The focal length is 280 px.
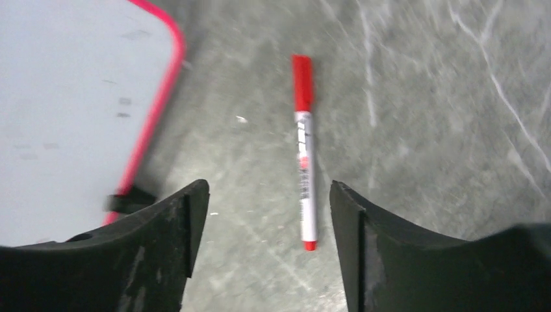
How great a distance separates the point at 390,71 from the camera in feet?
0.63

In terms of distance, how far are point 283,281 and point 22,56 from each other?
8.75 inches

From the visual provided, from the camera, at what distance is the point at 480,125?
17.7 centimetres

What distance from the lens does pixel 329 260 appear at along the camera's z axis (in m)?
0.21

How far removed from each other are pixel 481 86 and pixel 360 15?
91mm

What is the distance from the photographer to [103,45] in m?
0.18

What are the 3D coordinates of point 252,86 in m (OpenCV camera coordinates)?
(-0.022, -0.052, 0.218)

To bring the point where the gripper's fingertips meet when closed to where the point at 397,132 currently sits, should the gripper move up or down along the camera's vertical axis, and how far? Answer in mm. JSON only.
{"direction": "up", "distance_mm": 34}

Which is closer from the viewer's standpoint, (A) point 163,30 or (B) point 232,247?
(A) point 163,30

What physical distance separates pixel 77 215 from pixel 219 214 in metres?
0.11

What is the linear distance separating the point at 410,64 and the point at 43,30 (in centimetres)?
22.4

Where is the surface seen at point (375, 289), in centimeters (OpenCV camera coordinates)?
(3.0, 4.3, 8.9)

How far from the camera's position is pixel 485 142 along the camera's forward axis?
0.18 m

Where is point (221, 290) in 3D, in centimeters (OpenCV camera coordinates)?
(-4.9, 11.2, 23.1)

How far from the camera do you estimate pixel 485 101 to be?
176 millimetres

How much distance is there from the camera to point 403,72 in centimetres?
18.8

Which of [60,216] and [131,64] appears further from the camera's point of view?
[60,216]

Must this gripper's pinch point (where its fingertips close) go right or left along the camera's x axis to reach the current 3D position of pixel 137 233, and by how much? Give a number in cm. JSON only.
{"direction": "left", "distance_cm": 3.8}

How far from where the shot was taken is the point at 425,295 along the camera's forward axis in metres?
0.06

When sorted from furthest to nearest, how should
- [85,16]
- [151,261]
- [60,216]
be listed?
[60,216], [85,16], [151,261]

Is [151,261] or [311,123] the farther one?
[311,123]

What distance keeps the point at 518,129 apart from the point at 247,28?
0.20m

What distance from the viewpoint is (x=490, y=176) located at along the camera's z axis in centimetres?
17.7

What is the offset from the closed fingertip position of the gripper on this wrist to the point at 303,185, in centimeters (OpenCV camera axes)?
(2.3, 0.4, 5.8)

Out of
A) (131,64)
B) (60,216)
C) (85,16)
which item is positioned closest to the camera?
(85,16)

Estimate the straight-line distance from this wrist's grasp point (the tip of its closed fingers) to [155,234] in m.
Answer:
0.07

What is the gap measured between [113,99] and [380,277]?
196 mm
